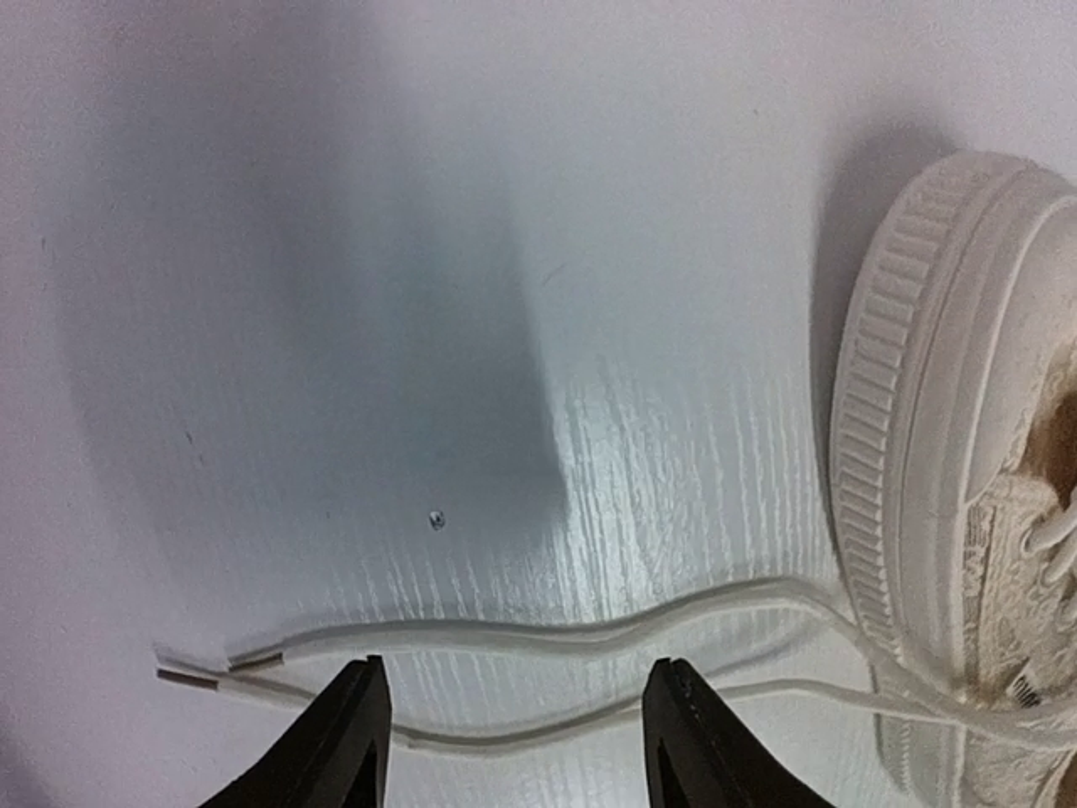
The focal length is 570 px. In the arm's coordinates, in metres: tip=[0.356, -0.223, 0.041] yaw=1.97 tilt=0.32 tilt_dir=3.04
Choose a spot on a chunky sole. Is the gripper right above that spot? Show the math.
Chunky sole: pixel (939, 270)
Going straight down, the gripper lands at: (499, 580)
Gap right in the picture ≈ 0.093 m
Gap up in the picture ≈ 0.077 m
Picture right, in the arm's axes = (cos(yaw), sin(yaw)) = (cos(1.97), sin(1.97)) = (-0.389, 0.921)
Picture up, in the arm's axes = (-sin(yaw), cos(yaw)) = (-0.921, -0.389)
Move = gap right · picture right + gap up · picture up = 0.093 · (-0.389, 0.921) + 0.077 · (-0.921, -0.389) = (-0.107, 0.056) m
Target = tip + move = (0.356, -0.223) + (-0.107, 0.056) = (0.249, -0.167) m
Length of the move = √((-0.107)² + 0.056²) = 0.121 m
Lined up (within 0.02 m)? 0.121 ≥ 0.02, so no
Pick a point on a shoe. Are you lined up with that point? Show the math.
Shoe: pixel (954, 388)
Going straight down, the gripper lands at: (499, 580)
Gap right in the picture ≈ 0.090 m
Gap up in the picture ≈ 0.052 m
Picture right, in the arm's axes = (cos(yaw), sin(yaw)) = (cos(1.97), sin(1.97)) = (-0.389, 0.921)
Picture up, in the arm's axes = (-sin(yaw), cos(yaw)) = (-0.921, -0.389)
Move = gap right · picture right + gap up · picture up = 0.090 · (-0.389, 0.921) + 0.052 · (-0.921, -0.389) = (-0.083, 0.063) m
Target = tip + move = (0.356, -0.223) + (-0.083, 0.063) = (0.273, -0.160) m
Length of the move = √((-0.083)² + 0.063²) = 0.104 m
Lined up (within 0.02 m)? 0.104 ≥ 0.02, so no
